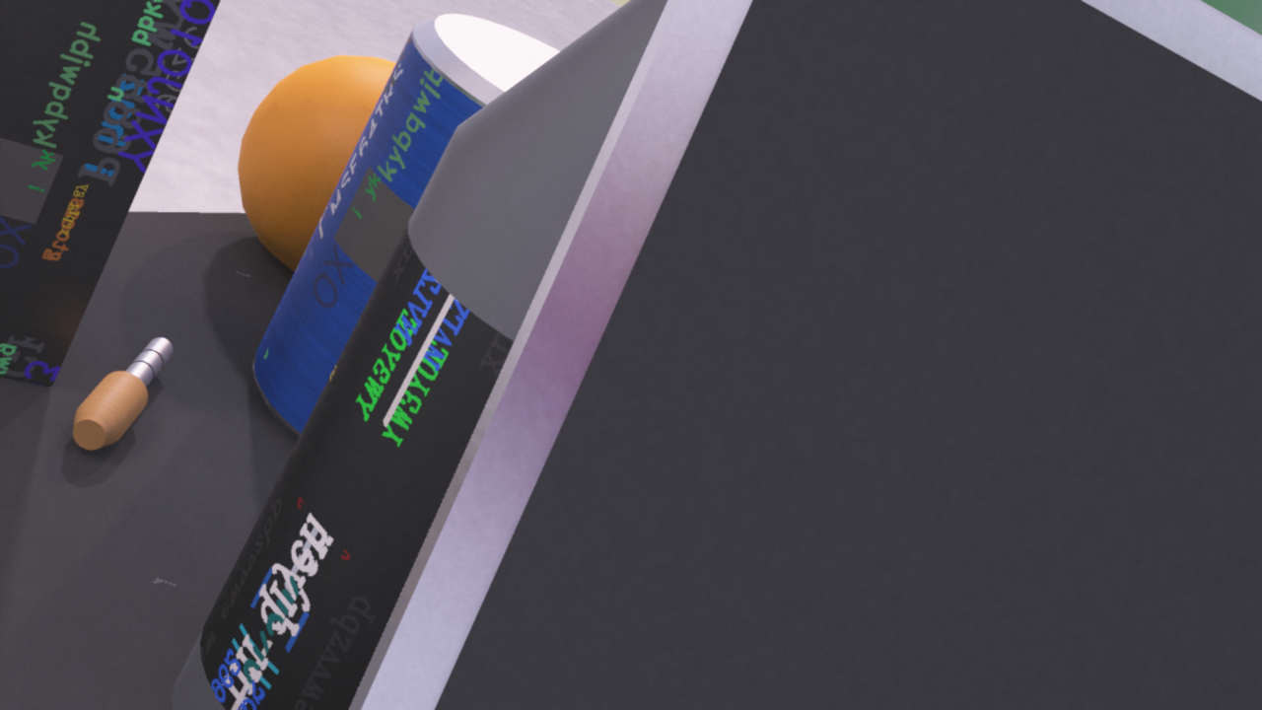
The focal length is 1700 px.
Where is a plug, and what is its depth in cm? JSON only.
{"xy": [119, 398], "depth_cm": 39.7}
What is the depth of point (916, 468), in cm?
23.9
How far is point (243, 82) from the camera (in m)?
3.233
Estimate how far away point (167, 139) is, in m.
2.821
